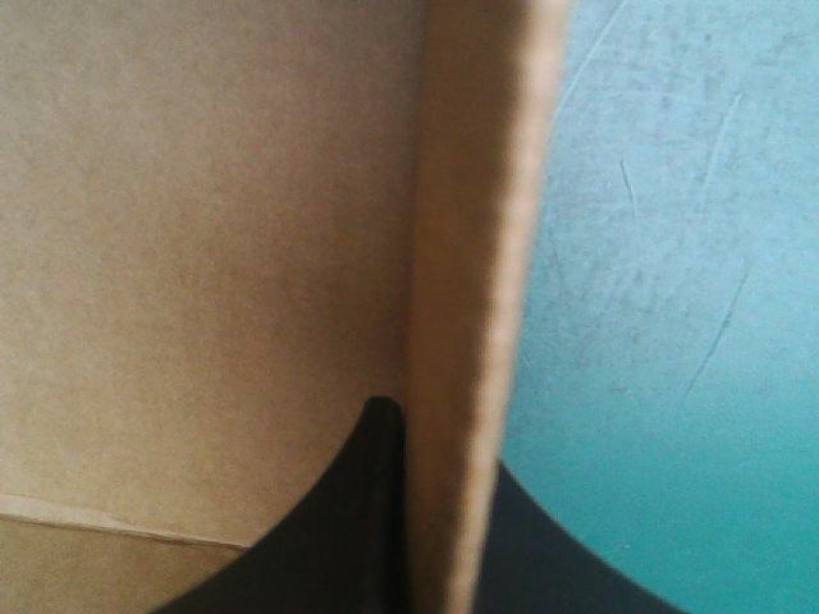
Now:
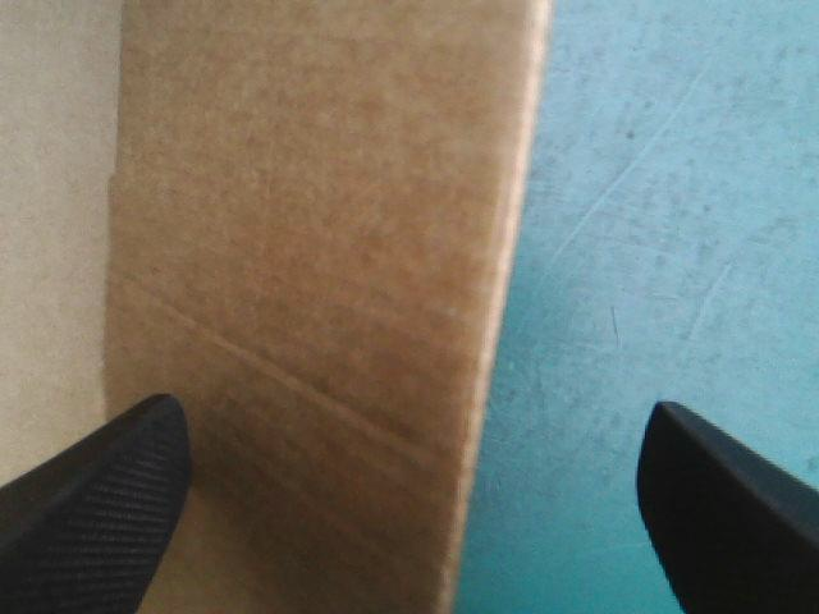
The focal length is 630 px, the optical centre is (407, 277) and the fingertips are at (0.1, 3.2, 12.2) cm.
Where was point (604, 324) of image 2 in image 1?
[615, 180]
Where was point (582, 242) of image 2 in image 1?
[581, 96]
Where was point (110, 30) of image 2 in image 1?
out of view
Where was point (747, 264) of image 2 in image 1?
[758, 90]
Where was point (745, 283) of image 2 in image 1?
[757, 111]
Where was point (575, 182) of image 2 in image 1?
[566, 31]
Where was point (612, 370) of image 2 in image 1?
[629, 226]
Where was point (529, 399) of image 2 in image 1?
[546, 271]
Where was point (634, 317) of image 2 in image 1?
[645, 168]
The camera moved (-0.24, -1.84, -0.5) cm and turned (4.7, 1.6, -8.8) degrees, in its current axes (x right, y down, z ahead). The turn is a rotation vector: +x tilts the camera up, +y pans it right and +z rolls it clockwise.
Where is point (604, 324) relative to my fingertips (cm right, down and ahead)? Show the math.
In image 1: (615, 180)
Lens distortion: small
Corrected for the turn = (615, 180) rotated by (-4.7, -1.6, 8.8) degrees = (603, 264)
Disparity in y = 264 - 324 = -60 px
Pixels from centre = 264 - 277 = -13 px
Depth = (focal length * move down - pixels from centre * move ahead) / disparity = (630 * (-1.84) - (-13) * (-0.5)) / (-60) = (-1159.2 - 6.5) / (-60) = -1165.7 / (-60) = 19.4 cm
Right of the camera = (x - centre x) * depth / focal length = (604 - 407) * 19.4 / 630 = 6.1 cm
Down from the camera = (y - centre y) * depth / focal length = (324 - 277) * 19.4 / 630 = 1.4 cm
Offset = (right, down, depth) - fingertips = (6.1, 1.4, 19.4) - (0.1, 3.2, 12.2) = (6.0, -1.8, 7.2) cm
Between the fingers? no
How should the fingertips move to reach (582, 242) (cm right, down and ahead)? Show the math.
In image 1: (581, 96)
Lens distortion: small
Corrected for the turn = (581, 96) rotated by (-4.7, -1.6, 8.8) degrees = (580, 178)
Disparity in y = 178 - 242 = -64 px
Pixels from centre = 178 - 277 = -99 px
Depth = (focal length * move down - pixels from centre * move ahead) / disparity = (630 * (-1.84) - (-99) * (-0.5)) / (-64) = (-1159.2 - 49.5) / (-64) = -1208.7 / (-64) = 18.9 cm
Right of the camera = (x - centre x) * depth / focal length = (582 - 407) * 18.9 / 630 = 5.2 cm
Down from the camera = (y - centre y) * depth / focal length = (242 - 277) * 18.9 / 630 = -1.1 cm
Offset = (right, down, depth) - fingertips = (5.2, -1.1, 18.9) - (0.1, 3.2, 12.2) = (5.1, -4.3, 6.7) cm
Between the fingers? no
